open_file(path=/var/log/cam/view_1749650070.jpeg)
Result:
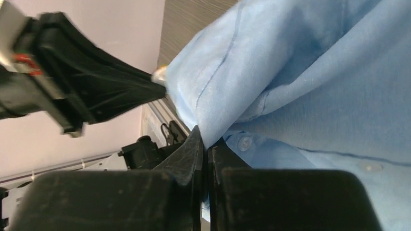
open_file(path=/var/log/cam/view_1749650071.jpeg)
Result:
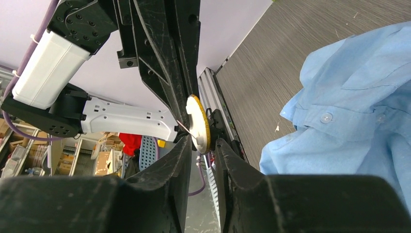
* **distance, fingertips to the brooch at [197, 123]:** 0.016 m
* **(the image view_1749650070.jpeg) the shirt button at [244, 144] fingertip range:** 0.036 m
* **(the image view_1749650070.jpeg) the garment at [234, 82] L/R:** right
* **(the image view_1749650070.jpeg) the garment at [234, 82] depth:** 0.139 m
